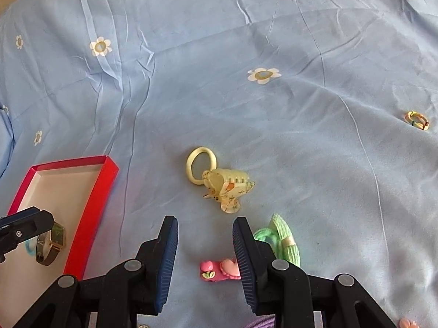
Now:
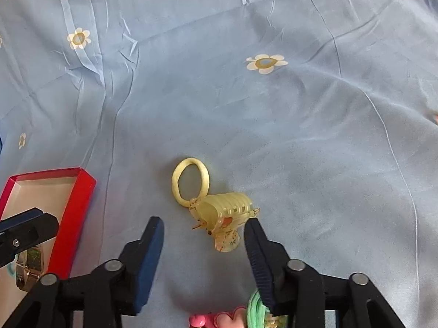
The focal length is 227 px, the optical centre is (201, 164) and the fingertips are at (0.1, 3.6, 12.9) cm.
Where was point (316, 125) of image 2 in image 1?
[300, 122]
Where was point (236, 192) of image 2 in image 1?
[238, 170]
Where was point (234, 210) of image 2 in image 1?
[236, 179]
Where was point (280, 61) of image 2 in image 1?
[275, 73]
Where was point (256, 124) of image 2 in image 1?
[254, 121]
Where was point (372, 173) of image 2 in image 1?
[342, 155]
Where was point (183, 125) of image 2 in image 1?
[195, 122]
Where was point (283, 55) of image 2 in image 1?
[278, 68]
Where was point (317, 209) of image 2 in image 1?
[298, 182]
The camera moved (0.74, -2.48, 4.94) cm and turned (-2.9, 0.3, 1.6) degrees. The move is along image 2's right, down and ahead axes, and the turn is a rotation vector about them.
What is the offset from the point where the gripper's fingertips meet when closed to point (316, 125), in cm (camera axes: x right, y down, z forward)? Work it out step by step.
Match in image 1: (300, 122)
Lens distortion: too large to triangulate
Depth by eye ~ 16.0 cm
Right of the camera ~ 9.0 cm
Down from the camera ~ -3.1 cm
Offset = (right, down, depth) - fingertips = (9.0, -3.1, 16.0) - (0.1, 3.6, 12.9) = (8.9, -6.7, 3.1) cm
Is that point where the fingertips would close? no
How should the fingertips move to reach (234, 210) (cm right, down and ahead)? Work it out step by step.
Match in image 1: (236, 179)
Lens distortion: small
Without the rotation = (236, 179) rotated by (2.9, -0.3, -1.6) degrees = (235, 167)
Parallax in y = 167 - 210 = -43 px
Pixels from centre = 167 - 164 = 3 px
Depth = (focal length * move down - pixels from centre * move ahead) / parallax = (227 * (-2.48) - 3 * 4.94) / (-43) = (-562.96 - 14.82) / (-43) = -577.78 / (-43) = 13.4 cm
Right of the camera = (x - centre x) * depth / focal length = (234 - 201) * 13.4 / 227 = 1.9 cm
Down from the camera = (y - centre y) * depth / focal length = (210 - 164) * 13.4 / 227 = 2.7 cm
Offset = (right, down, depth) - fingertips = (1.9, 2.7, 13.4) - (0.1, 3.6, 12.9) = (1.8, -0.9, 0.5) cm
Is that point where the fingertips would close? maybe
